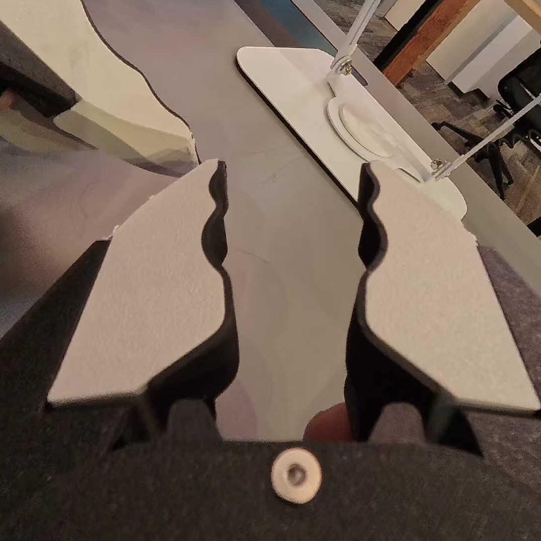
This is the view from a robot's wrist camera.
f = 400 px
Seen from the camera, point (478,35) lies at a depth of 121.8 in.
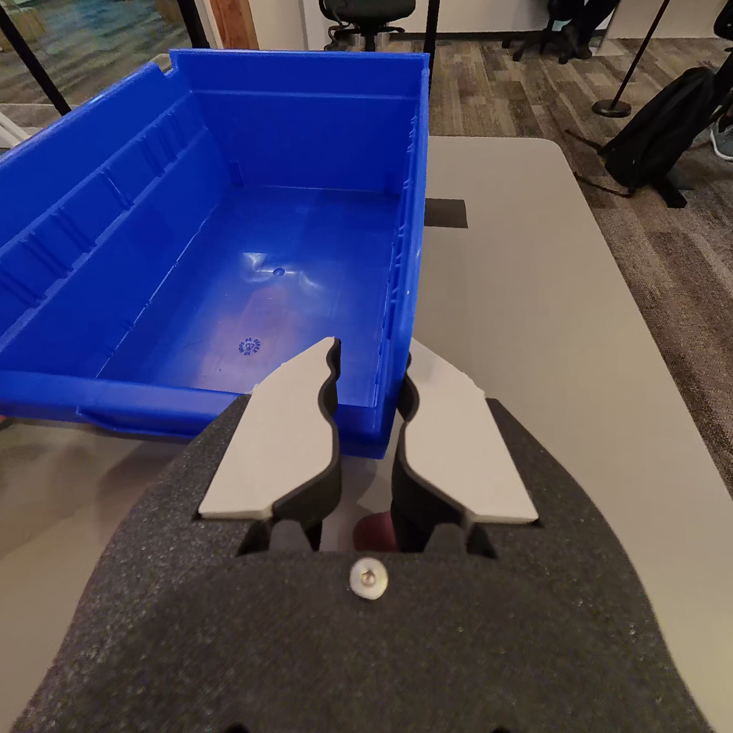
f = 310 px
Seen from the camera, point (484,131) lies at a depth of 79.9 in.
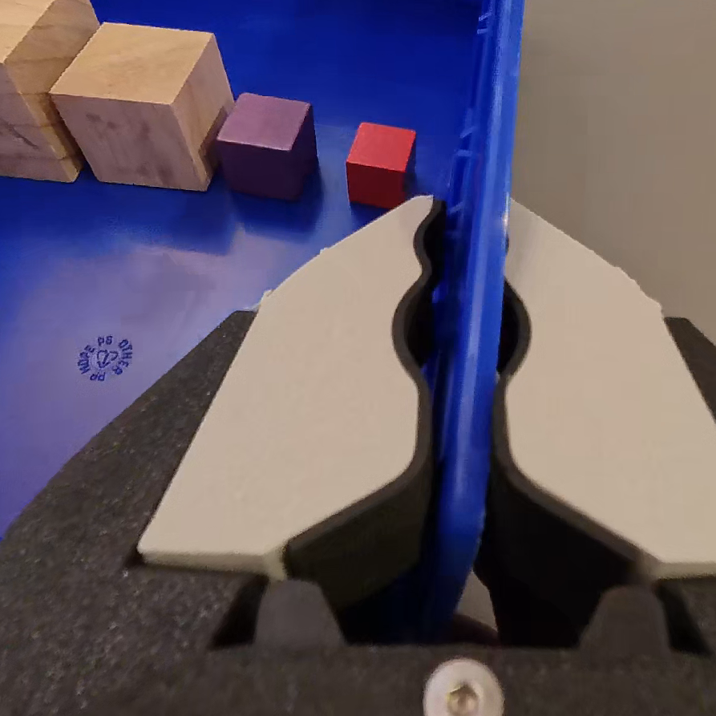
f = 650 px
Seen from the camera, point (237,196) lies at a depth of 9.1 in.
